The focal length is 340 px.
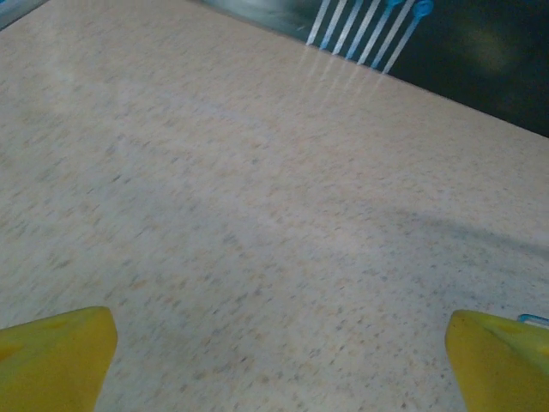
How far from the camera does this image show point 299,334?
0.189 meters

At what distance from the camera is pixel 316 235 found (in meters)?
0.238

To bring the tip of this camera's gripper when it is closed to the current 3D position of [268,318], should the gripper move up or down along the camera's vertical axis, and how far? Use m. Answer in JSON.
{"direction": "down", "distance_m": 0.029}

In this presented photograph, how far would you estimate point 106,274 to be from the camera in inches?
6.91

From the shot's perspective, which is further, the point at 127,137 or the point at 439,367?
the point at 127,137

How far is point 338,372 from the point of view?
18.2 cm

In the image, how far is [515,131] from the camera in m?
0.476

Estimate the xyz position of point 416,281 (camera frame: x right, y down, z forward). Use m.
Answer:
(0.103, 0.055, 0.241)

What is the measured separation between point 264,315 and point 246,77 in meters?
0.244

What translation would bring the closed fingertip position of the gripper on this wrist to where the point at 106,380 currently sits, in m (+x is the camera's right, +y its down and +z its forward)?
(-0.076, 0.044, 0.054)

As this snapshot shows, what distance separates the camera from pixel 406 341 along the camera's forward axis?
0.208 m

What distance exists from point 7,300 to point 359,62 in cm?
44.5

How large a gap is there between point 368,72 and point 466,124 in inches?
5.78

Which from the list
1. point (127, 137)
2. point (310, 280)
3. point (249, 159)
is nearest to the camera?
point (310, 280)

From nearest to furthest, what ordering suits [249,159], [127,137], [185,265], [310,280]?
[185,265] → [310,280] → [127,137] → [249,159]

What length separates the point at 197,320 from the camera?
0.577ft

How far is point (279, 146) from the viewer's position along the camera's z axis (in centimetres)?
28.6

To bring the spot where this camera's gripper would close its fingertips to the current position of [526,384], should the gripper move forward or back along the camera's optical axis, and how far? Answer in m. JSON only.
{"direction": "back", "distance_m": 0.028}

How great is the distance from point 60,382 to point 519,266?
339 millimetres

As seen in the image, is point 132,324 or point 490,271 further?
point 490,271

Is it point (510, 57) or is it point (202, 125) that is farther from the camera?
point (510, 57)

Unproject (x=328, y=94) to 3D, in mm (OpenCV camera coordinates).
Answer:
(60, -123, 369)

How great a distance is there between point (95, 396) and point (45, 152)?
17.8 cm

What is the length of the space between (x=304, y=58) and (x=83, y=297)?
13.96 inches

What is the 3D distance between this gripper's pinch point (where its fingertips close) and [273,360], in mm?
95

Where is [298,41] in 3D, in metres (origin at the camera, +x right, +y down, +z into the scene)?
(0.032, -0.213, 0.432)

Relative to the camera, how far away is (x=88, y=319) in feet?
0.272
